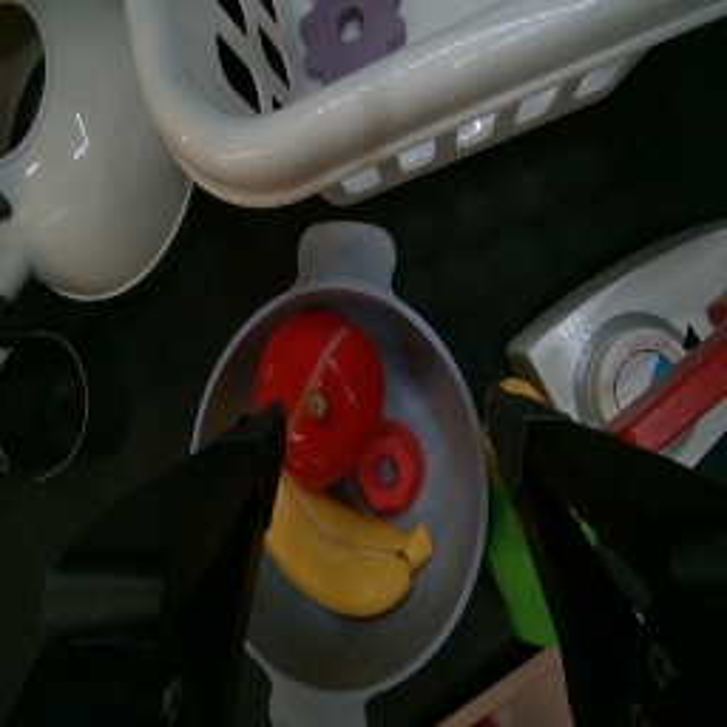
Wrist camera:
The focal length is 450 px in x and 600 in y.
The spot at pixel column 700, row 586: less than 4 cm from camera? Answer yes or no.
No.

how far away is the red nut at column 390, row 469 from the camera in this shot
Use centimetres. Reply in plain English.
Somewhere near 26.9 cm.

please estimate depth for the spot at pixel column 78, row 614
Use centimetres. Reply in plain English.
Roughly 6.9 cm.

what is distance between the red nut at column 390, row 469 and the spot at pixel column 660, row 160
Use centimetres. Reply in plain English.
Roughly 21.7 cm in a straight line.

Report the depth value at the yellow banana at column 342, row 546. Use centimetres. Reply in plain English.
It's roughly 25.8 cm from the lens.

